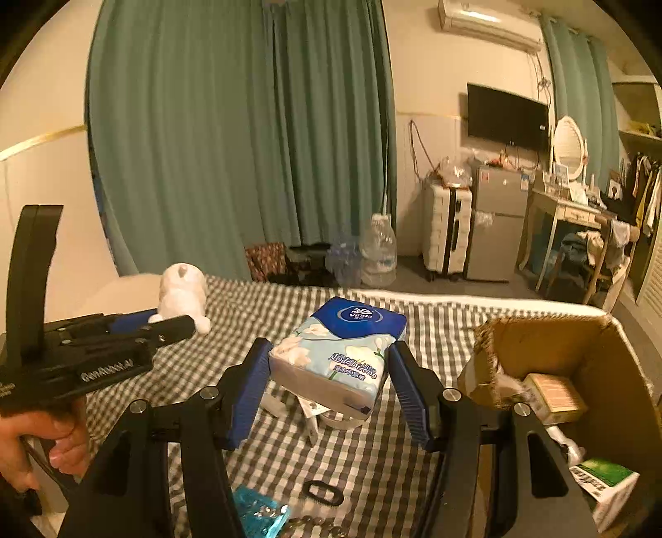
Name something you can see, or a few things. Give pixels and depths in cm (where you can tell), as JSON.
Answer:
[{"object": "blue tissue pack", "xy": [341, 352], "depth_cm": 10.8}, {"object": "open cardboard box", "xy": [596, 356]}]

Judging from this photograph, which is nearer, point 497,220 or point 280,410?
point 280,410

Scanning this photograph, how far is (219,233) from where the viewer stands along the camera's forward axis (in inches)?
50.00

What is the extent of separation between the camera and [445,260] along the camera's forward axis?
62.75 inches

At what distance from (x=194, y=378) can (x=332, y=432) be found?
0.797 ft

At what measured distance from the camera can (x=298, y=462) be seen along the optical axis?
9.72 inches

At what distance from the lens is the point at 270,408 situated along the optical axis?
1.029 feet

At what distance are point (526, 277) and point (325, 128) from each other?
6.495 feet

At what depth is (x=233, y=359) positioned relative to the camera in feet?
1.298

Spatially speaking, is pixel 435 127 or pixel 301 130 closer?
pixel 435 127

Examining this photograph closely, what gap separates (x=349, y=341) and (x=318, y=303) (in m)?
0.367

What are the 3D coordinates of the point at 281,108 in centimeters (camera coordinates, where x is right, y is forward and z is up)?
(-38.8, 170.2, 135.0)

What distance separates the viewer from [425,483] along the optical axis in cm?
20.4

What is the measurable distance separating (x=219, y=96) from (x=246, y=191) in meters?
0.675

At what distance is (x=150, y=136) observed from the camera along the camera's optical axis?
73.5 centimetres

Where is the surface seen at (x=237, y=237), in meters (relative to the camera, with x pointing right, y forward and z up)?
(-0.547, 1.423, 0.232)

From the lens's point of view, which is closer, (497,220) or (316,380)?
(316,380)

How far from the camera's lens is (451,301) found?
46.6 cm
